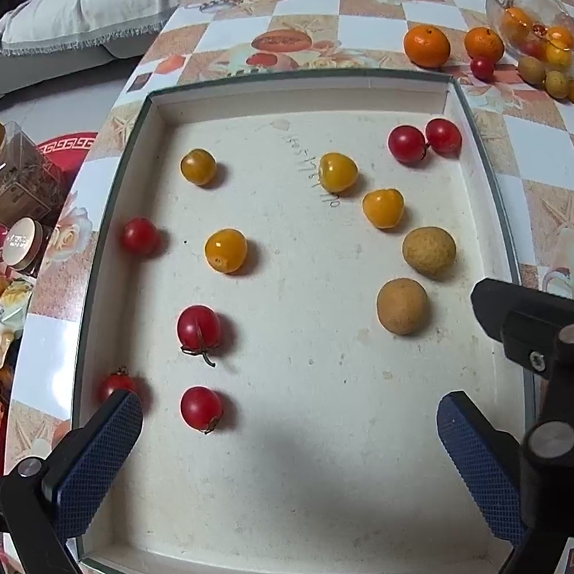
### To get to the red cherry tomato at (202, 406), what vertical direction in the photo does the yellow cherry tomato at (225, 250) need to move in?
down

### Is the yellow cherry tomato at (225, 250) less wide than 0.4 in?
no

